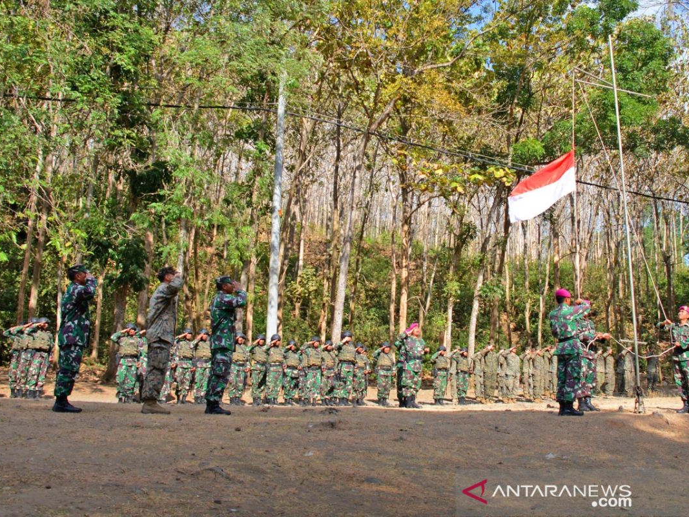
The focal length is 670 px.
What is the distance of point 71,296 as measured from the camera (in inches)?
284

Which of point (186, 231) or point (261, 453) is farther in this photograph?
point (186, 231)

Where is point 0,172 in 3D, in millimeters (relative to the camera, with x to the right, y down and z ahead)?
(-7235, -1816, 14106)

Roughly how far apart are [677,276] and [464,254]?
1266 cm

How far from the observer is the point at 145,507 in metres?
3.79

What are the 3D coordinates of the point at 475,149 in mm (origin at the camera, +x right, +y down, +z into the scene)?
(4207, -3494, 21649)

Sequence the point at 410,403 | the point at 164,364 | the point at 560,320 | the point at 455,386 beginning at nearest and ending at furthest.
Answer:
the point at 164,364, the point at 560,320, the point at 410,403, the point at 455,386

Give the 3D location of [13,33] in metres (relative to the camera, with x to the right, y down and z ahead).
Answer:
(-7.26, -4.93, 14.68)

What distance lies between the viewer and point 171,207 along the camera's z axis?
51.5 feet

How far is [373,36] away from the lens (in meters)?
19.4

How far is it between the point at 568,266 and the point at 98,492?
41891 millimetres

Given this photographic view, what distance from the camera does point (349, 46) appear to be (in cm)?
2035

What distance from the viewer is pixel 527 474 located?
5365mm

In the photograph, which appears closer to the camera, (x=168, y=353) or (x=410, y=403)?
(x=168, y=353)

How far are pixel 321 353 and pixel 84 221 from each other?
631cm

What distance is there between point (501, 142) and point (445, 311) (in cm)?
1374

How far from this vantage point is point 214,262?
33.4 metres

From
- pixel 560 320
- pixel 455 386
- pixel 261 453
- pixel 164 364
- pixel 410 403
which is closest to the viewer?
pixel 261 453

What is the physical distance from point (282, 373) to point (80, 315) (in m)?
8.50

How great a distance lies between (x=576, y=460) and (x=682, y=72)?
24.4 meters

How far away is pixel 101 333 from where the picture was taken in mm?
28235

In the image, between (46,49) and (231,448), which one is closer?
(231,448)

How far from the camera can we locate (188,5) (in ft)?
56.0
